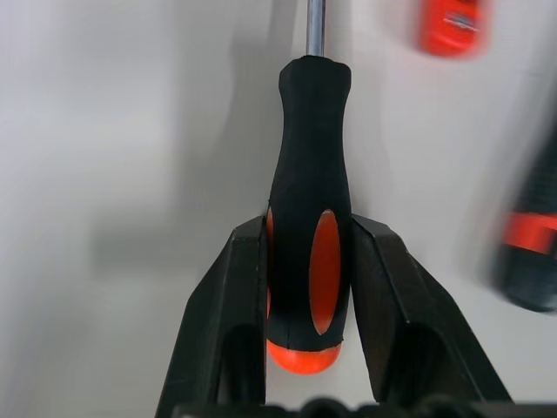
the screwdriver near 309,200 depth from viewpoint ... 8.2 centimetres
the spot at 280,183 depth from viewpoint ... 8.6 centimetres
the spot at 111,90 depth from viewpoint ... 9.3 centimetres
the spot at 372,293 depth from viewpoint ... 7.2 centimetres
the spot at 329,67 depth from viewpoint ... 8.7 centimetres
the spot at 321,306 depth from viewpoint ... 8.3 centimetres
